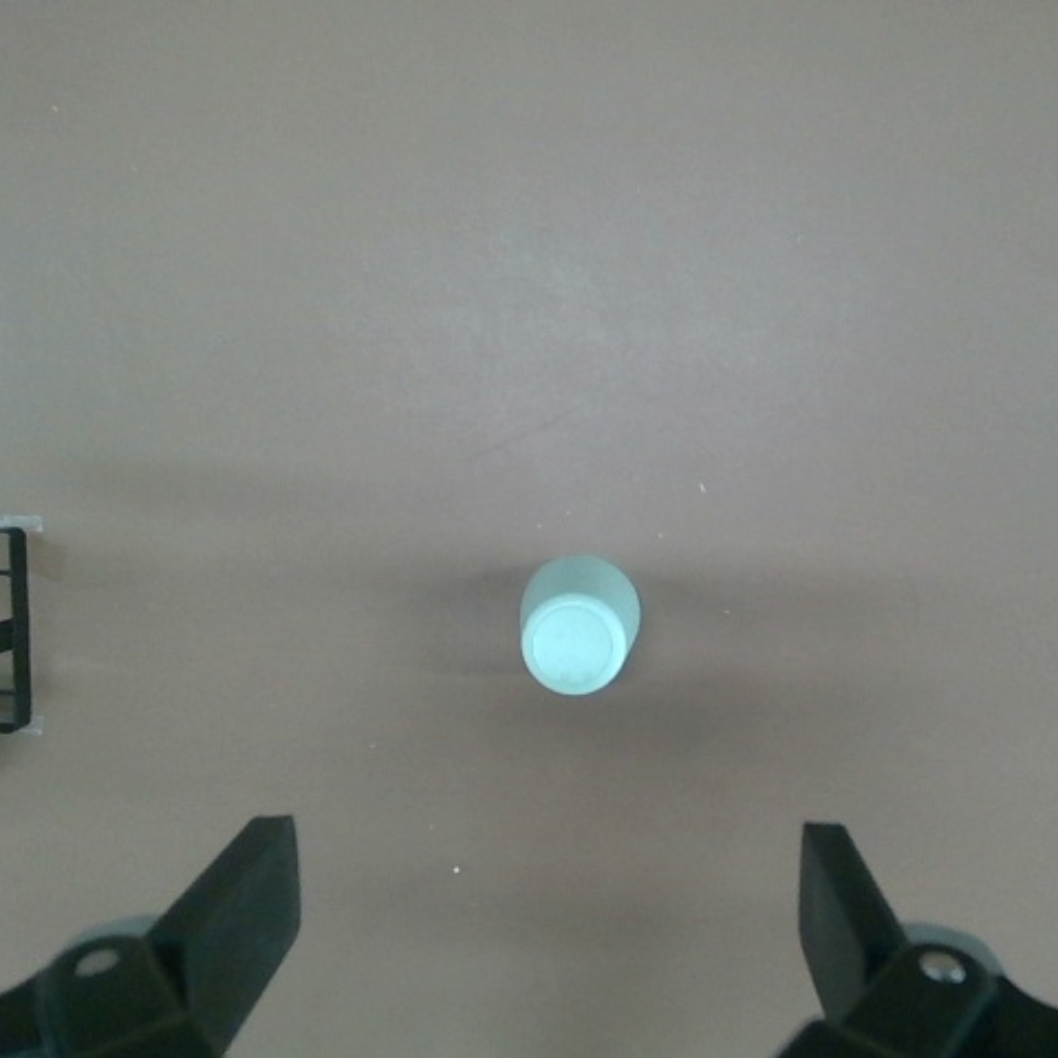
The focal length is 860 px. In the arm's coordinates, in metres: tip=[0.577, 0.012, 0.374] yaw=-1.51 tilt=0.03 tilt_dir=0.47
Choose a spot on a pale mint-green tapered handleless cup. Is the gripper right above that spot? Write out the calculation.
Pale mint-green tapered handleless cup: at (580, 611)
Where the gripper would land: (595, 594)
Offset right in the picture ≈ -0.007 m
Offset up in the picture ≈ -0.008 m
Picture right, in the arm's axes = (cos(yaw), sin(yaw)) = (cos(-1.51), sin(-1.51)) = (0.061, -0.998)
Picture up, in the arm's axes = (-sin(yaw), cos(yaw)) = (0.998, 0.061)
Move = offset right · picture right + offset up · picture up = -0.007 · (0.061, -0.998) + (-0.008) · (0.998, 0.061) = (-0.008, 0.006) m
New position = tip + move = (0.577, 0.012) + (-0.008, 0.006) = (0.569, 0.018) m
Length of the move = √((-0.008)² + 0.006²) = 0.010 m
Lined up (within 0.02 m)? 0.010 < 0.02, so yes
